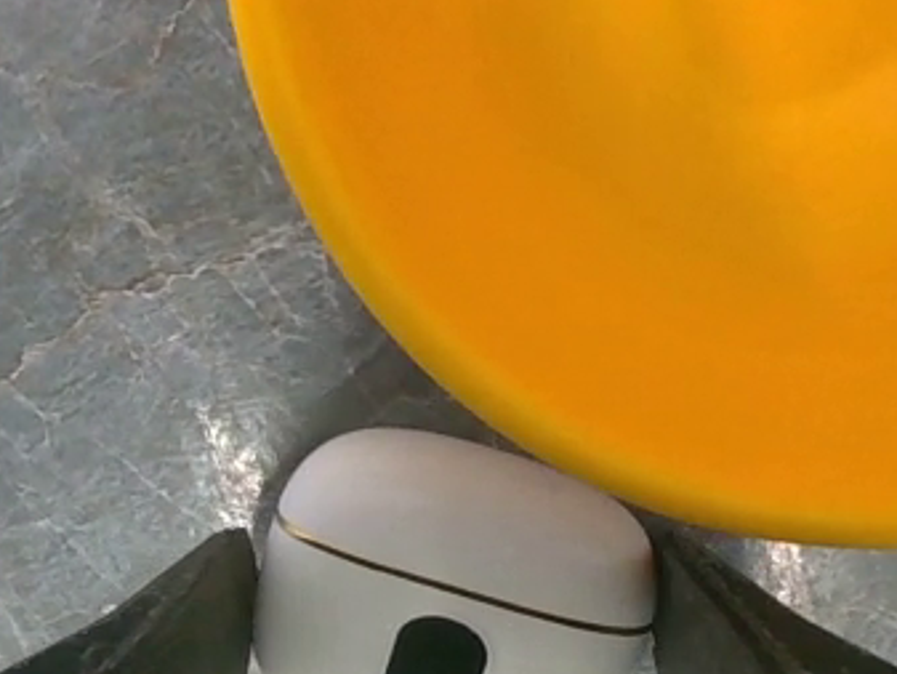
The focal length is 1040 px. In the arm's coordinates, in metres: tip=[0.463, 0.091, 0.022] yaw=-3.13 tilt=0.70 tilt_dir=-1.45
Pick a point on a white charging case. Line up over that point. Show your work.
White charging case: at (456, 603)
Going straight down, the gripper lands at: (453, 558)
Error right in the picture ≈ 0.002 m
Error up in the picture ≈ -0.001 m
Picture right, in the arm's axes = (cos(yaw), sin(yaw)) = (cos(-3.13), sin(-3.13)) = (-1.000, -0.012)
Picture up, in the arm's axes = (-sin(yaw), cos(yaw)) = (0.012, -1.000)
Move = error right * picture right + error up * picture up = 0.002 * (-1.000, -0.012) + (-0.001) * (0.012, -1.000) = (-0.002, 0.001) m
Goal = tip + move = (0.463, 0.091) + (-0.002, 0.001) = (0.461, 0.092) m
Distance to move = sqrt((-0.002)^2 + 0.001^2) = 0.002 m
Lined up already (within 0.02 m)? 0.002 < 0.02, so yes
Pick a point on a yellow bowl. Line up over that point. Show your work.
Yellow bowl: at (791, 118)
Going straight down, the gripper lands at: (453, 558)
Error right in the picture ≈ 0.044 m
Error up in the picture ≈ 0.059 m
Picture right, in the arm's axes = (cos(yaw), sin(yaw)) = (cos(-3.13), sin(-3.13)) = (-1.000, -0.012)
Picture up, in the arm's axes = (-sin(yaw), cos(yaw)) = (0.012, -1.000)
Move = error right * picture right + error up * picture up = 0.044 * (-1.000, -0.012) + 0.059 * (0.012, -1.000) = (-0.043, -0.060) m
Goal = tip + move = (0.463, 0.091) + (-0.043, -0.060) = (0.420, 0.031) m
Distance to move = sqrt((-0.043)^2 + (-0.060)^2) = 0.074 m
Lined up already (within 0.02 m)? 0.074 >= 0.02, so no
